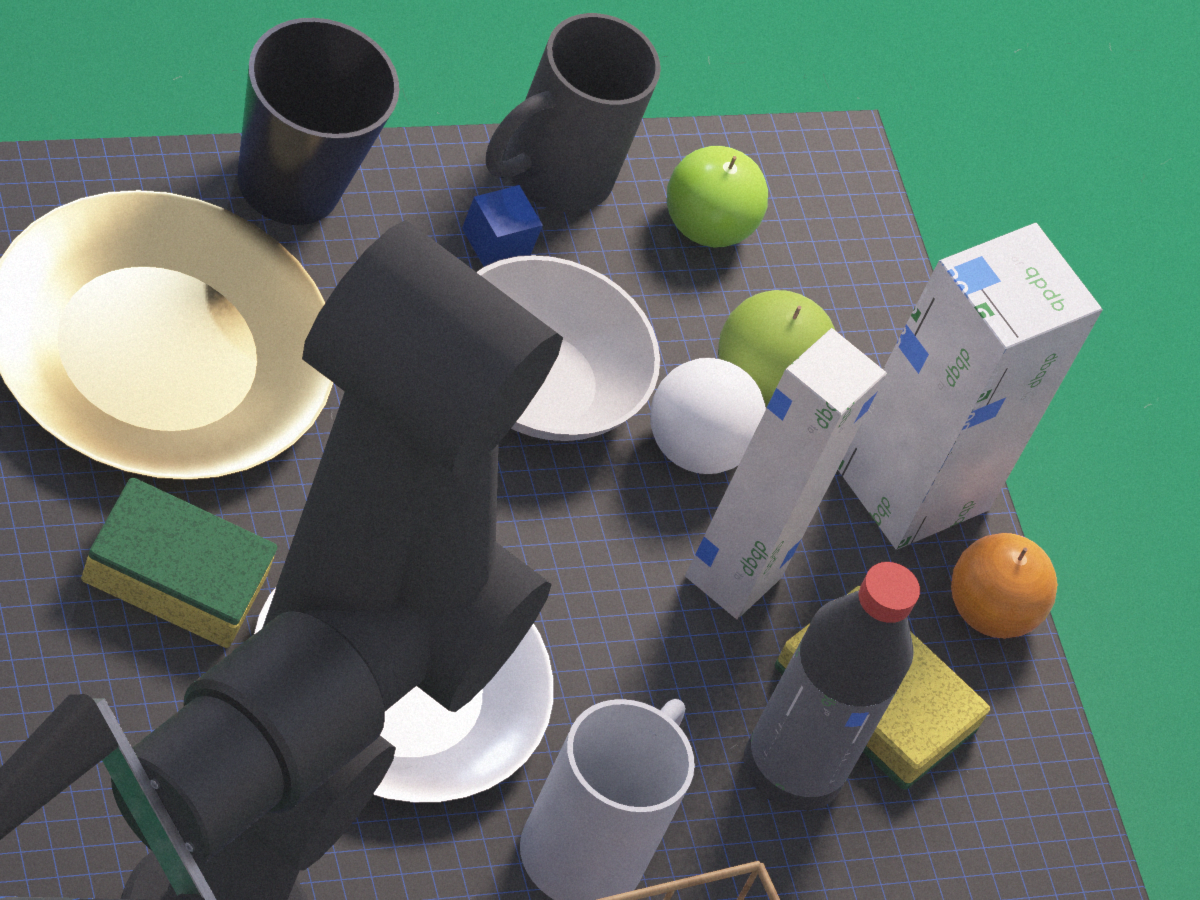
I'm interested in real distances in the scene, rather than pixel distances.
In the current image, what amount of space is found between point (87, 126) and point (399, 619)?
4.991 ft

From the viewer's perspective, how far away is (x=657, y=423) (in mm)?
2840

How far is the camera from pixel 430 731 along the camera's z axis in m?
2.716

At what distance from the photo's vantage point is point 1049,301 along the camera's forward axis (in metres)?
2.747

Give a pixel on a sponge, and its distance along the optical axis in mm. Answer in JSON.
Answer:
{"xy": [179, 562], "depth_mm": 2706}

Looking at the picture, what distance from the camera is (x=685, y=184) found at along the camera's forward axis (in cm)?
293.8

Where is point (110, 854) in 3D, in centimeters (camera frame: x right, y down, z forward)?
(-25.9, 21.4, 262.4)

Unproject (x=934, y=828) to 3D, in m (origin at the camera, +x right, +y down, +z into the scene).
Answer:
(0.187, 0.212, 2.771)

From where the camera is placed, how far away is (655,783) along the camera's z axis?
8.771 feet

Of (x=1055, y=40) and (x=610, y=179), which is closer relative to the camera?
(x=610, y=179)

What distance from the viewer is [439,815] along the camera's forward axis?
2.691 metres

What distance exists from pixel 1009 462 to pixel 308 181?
0.436 metres

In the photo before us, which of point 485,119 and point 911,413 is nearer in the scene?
point 911,413

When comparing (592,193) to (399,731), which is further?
(592,193)

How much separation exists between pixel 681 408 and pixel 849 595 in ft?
0.711

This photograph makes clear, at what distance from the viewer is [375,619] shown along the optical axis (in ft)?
7.512

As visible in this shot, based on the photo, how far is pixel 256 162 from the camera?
9.396 ft

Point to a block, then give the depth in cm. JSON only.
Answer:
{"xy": [502, 225], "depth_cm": 290.1}

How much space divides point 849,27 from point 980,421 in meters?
1.268
